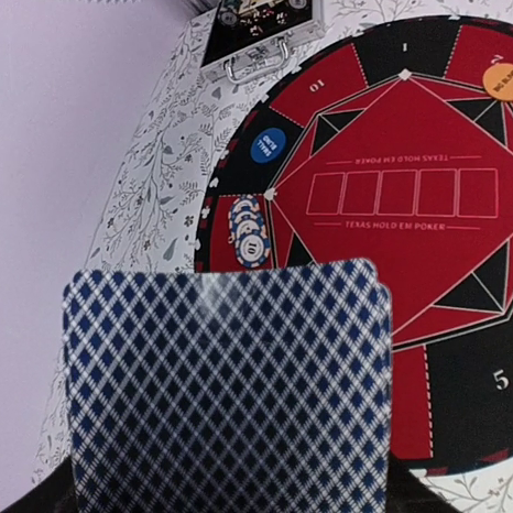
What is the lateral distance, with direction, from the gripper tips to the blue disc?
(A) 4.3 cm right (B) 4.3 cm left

A

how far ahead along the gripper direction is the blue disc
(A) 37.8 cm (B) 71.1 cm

A

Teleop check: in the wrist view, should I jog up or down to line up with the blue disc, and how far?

0.4 cm up

